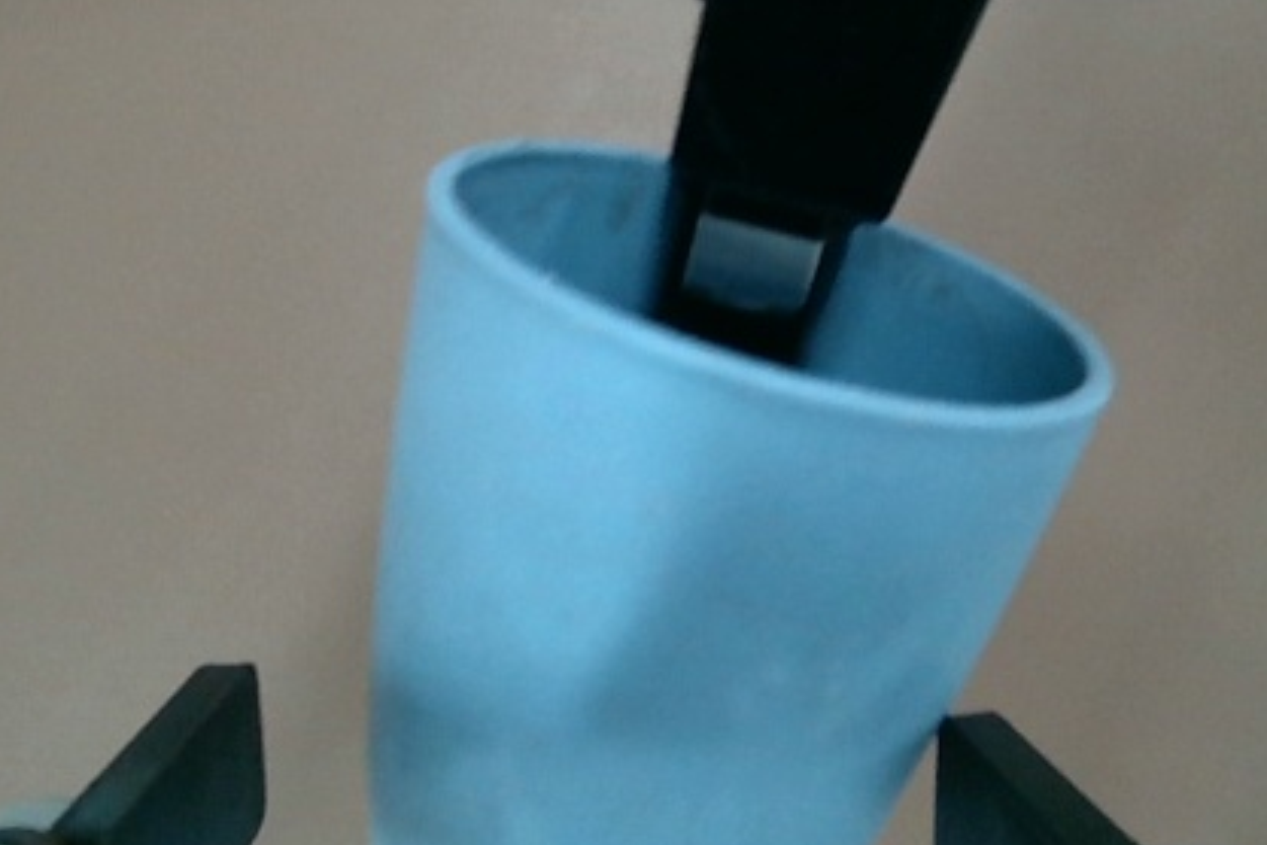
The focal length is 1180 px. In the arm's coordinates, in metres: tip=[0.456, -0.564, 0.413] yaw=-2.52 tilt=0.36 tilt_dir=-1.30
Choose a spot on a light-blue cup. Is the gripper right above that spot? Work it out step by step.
Light-blue cup: at (694, 579)
Where the gripper would land: (607, 741)
Error right in the picture ≈ 0.007 m
Error up in the picture ≈ 0.022 m
Picture right, in the arm's axes = (cos(yaw), sin(yaw)) = (cos(-2.52), sin(-2.52)) = (-0.813, -0.582)
Picture up, in the arm's axes = (-sin(yaw), cos(yaw)) = (0.582, -0.813)
Move = error right · picture right + error up · picture up = 0.007 · (-0.813, -0.582) + 0.022 · (0.582, -0.813) = (0.007, -0.022) m
Target = tip + move = (0.456, -0.564) + (0.007, -0.022) = (0.463, -0.586) m
Distance to move = √(0.007² + (-0.022)²) = 0.023 m
Lined up (within 0.02 m)? 0.023 ≥ 0.02, so no
